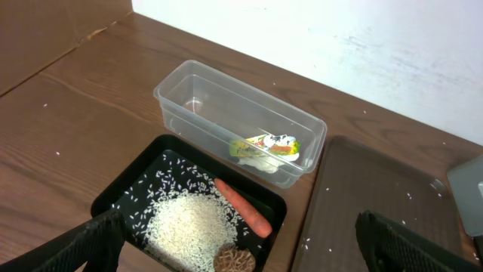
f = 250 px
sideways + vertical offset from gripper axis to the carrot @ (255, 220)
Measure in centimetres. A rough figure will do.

2 centimetres to the right; 23 centimetres down

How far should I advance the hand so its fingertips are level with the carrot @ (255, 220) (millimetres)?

Around 235 millimetres

